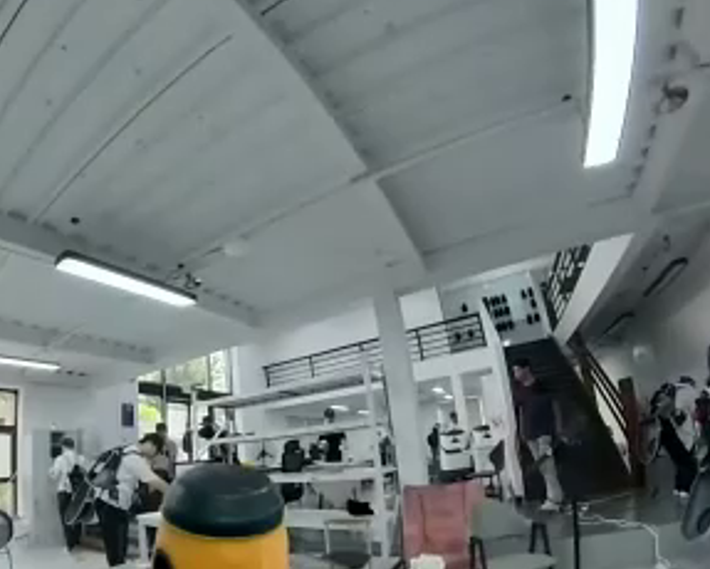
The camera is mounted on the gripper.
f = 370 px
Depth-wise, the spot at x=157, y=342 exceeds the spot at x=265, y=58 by 331 cm.
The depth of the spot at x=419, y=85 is 208 cm.
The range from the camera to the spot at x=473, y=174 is 287 cm.
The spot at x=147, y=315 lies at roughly 391 cm from the camera.
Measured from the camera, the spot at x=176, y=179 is 226 cm away.
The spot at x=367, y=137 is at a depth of 237 cm.
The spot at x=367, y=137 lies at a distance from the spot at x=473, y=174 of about 91 cm.
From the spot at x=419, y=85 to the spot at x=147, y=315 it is 355 cm.
